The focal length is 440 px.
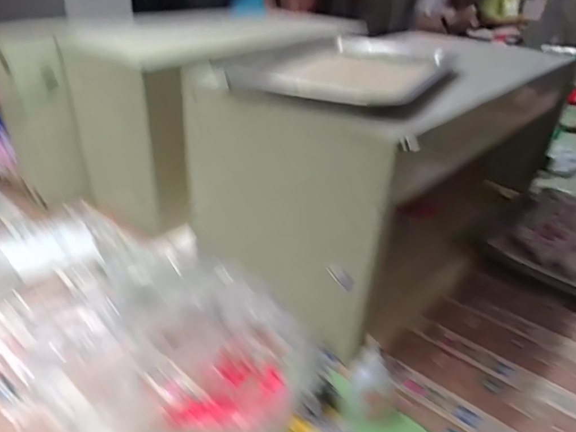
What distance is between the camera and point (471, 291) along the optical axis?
1.990ft

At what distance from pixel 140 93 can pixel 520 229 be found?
0.592 metres

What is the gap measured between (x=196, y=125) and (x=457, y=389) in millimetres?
427

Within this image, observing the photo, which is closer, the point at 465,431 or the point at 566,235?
the point at 465,431

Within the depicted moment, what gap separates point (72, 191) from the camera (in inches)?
30.67

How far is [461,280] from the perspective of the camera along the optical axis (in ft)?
2.032

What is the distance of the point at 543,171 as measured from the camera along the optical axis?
2.555 ft

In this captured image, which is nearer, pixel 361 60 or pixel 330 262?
pixel 330 262

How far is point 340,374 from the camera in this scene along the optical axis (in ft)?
1.635

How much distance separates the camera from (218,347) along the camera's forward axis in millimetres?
516

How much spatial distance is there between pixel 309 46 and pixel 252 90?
9.07 inches

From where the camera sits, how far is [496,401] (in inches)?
18.51

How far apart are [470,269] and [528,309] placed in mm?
89

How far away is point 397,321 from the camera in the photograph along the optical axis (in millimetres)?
556

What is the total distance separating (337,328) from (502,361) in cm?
19.4

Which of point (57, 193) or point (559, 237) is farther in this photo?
point (57, 193)

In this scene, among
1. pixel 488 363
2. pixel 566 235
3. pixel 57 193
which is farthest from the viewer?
pixel 57 193

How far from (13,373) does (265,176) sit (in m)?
0.358

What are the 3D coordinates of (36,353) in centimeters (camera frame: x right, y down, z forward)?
(-29.6, 16.1, 49.8)

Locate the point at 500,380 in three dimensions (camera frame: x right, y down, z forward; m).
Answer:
(0.236, 0.183, 0.494)

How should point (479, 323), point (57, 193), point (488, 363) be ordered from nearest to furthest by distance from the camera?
point (488, 363) → point (479, 323) → point (57, 193)

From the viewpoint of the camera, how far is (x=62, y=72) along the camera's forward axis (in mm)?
709

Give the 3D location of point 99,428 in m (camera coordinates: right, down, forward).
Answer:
(-0.182, 0.205, 0.407)
